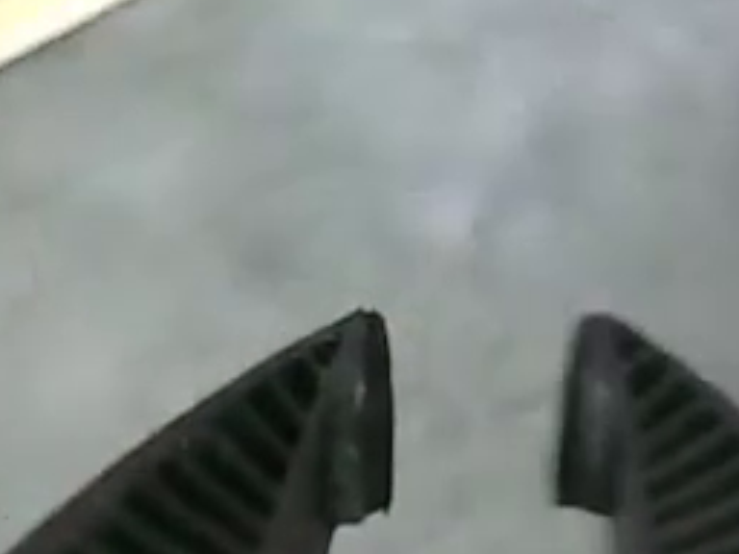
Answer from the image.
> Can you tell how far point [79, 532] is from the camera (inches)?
4.0 in.
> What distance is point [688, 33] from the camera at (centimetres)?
26.4 cm.
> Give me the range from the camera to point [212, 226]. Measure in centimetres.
25.8 cm.
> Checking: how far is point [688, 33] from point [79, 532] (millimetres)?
197 mm.
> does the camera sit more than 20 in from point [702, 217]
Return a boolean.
False
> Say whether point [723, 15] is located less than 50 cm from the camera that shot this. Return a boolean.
True
